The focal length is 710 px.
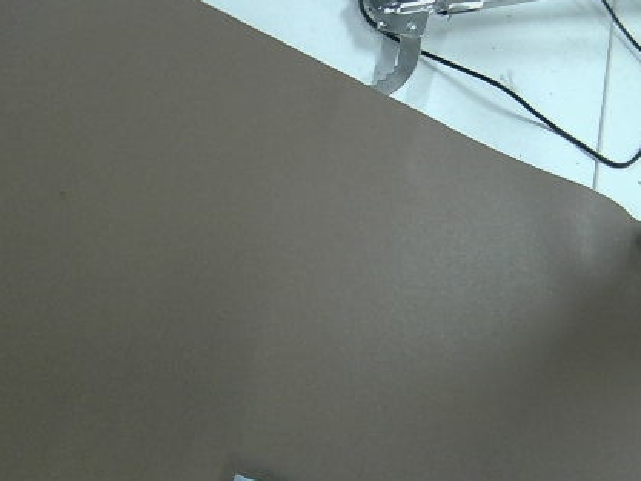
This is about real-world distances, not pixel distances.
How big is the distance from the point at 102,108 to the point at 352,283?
0.404 feet

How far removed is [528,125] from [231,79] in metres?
0.29

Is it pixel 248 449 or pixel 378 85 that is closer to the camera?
pixel 248 449

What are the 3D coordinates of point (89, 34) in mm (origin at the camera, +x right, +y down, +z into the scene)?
(-97, -87, 300)

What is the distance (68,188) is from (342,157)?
0.12 meters

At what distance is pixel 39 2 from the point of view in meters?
0.30

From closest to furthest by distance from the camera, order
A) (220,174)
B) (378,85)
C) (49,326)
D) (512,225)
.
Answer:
(49,326)
(220,174)
(512,225)
(378,85)

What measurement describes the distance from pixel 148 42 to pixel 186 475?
0.18 meters

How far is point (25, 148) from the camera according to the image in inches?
10.49

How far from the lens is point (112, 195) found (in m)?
0.27

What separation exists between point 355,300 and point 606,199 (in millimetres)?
163

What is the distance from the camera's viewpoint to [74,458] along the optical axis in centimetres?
22.6

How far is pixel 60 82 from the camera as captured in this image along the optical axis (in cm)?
28.5

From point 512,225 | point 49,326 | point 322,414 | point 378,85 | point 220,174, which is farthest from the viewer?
point 378,85

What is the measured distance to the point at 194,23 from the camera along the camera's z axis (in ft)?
1.06

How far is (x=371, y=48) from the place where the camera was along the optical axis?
0.51m

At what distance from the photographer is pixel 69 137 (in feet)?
0.90

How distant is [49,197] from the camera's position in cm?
26.1

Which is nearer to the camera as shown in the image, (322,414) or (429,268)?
(322,414)

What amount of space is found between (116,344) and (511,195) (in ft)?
0.66

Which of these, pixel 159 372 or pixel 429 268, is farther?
pixel 429 268

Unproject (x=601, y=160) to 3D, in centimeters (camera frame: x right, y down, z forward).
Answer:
(21.5, -6.1, 54.6)

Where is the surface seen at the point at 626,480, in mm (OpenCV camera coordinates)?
(129, 101, 301)
